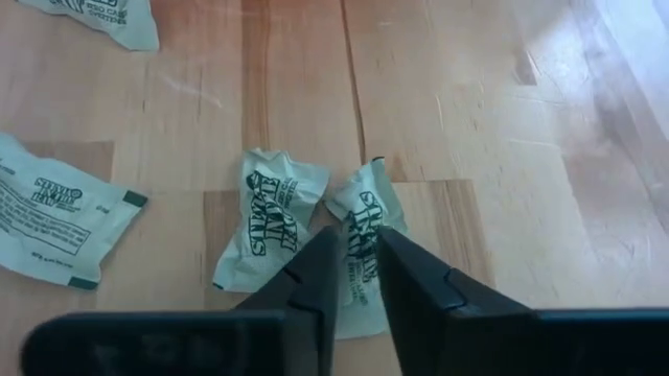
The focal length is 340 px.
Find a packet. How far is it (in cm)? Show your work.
Pixel: (68, 213)
Endpoints: (25, 273), (73, 167)
Size in pixels = √((73 - 25)² + (273 - 167)²) = 116 px
True size ≈ 3.4 cm
Depth = focal length × true size / size in pixels = 340 × 3.4 / 116 = 10.0 cm
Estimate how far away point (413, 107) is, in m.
0.14
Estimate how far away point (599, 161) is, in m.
0.15
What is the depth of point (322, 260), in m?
0.08
